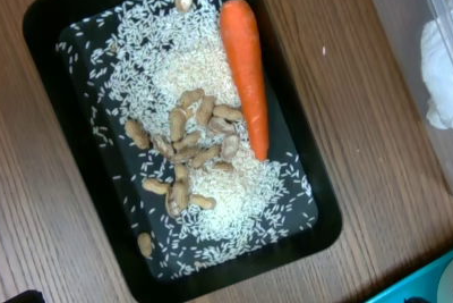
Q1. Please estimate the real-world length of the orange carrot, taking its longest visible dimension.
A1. 132mm

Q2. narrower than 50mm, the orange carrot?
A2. yes

